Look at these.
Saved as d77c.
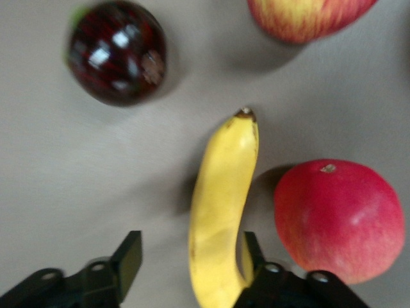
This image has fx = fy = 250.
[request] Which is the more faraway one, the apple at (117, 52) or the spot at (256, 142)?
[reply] spot at (256, 142)
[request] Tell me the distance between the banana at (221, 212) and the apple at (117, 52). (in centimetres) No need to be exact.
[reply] 12
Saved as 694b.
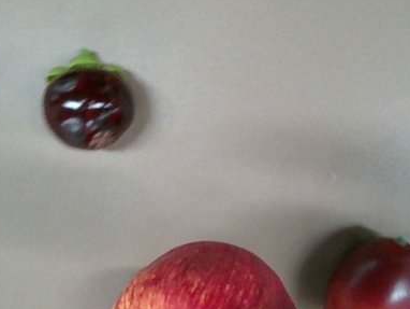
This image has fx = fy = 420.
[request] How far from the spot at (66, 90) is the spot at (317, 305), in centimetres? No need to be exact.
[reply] 25
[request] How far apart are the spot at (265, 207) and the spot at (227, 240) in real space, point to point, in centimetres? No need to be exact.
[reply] 4
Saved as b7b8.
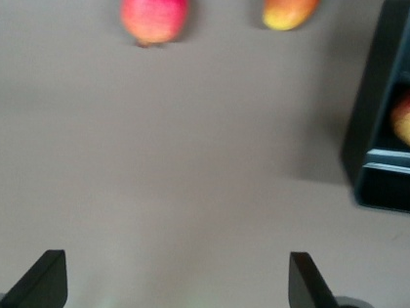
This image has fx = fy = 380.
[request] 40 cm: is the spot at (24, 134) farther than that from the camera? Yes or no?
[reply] Yes
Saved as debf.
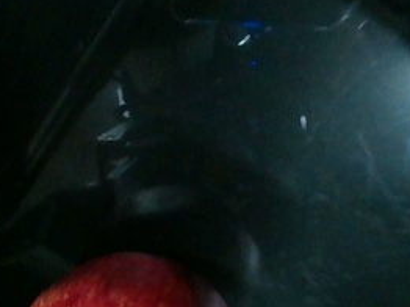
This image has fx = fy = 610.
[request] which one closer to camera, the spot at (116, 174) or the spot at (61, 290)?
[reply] spot at (61, 290)
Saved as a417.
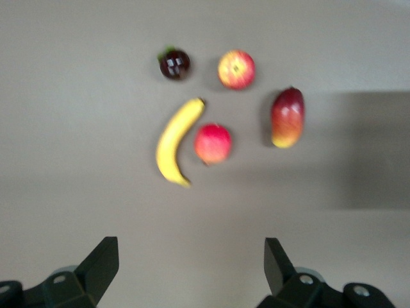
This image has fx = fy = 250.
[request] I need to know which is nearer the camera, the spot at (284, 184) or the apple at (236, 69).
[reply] apple at (236, 69)
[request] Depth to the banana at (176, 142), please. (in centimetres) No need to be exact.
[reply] 51
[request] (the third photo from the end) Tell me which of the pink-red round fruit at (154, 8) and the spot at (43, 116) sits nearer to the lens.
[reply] pink-red round fruit at (154, 8)
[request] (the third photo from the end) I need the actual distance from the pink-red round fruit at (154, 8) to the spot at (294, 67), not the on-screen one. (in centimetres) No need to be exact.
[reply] 19
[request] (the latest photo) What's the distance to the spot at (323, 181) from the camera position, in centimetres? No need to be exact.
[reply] 57
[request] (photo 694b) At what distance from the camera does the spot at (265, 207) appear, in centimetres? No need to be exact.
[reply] 32
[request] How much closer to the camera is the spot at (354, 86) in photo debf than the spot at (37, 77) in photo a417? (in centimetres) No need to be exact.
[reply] 33
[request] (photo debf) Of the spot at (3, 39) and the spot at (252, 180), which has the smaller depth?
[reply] spot at (3, 39)
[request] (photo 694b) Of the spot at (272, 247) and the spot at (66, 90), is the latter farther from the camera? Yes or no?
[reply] No
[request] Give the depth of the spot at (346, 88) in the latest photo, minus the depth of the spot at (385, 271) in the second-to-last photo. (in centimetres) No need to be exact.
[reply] 33
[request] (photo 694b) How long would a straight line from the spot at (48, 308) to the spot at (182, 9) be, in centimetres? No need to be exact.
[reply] 26
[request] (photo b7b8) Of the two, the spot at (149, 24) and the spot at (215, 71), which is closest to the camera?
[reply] spot at (149, 24)
